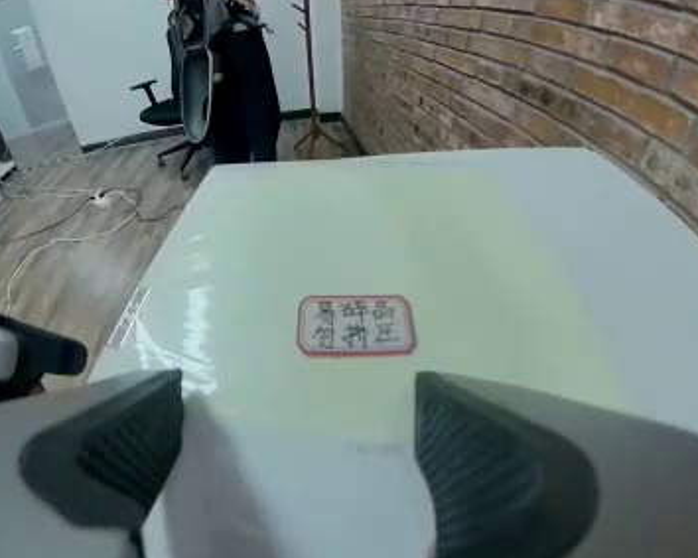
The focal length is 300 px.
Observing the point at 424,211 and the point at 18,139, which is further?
the point at 18,139

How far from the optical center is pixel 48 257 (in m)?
1.10

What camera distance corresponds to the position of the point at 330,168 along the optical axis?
10.98 inches

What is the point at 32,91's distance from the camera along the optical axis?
4.891 ft

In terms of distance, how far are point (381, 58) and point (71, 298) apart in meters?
1.89

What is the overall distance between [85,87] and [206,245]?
313.5cm

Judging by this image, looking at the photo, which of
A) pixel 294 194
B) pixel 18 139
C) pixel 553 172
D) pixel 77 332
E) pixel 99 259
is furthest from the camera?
pixel 18 139

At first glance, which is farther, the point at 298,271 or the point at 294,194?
the point at 294,194

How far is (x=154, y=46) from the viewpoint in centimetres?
159.6

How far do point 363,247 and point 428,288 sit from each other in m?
0.05

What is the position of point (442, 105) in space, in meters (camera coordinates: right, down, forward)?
(0.324, -0.543, 0.857)

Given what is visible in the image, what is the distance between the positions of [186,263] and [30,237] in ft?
7.01

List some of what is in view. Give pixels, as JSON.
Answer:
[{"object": "label", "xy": [359, 322]}]

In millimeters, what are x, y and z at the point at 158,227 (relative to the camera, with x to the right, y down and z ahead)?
(-988, -246, 1321)

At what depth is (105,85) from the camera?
1685 millimetres

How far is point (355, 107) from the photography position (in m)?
1.90

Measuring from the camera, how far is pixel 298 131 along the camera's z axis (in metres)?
2.28

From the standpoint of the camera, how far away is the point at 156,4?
1371 mm
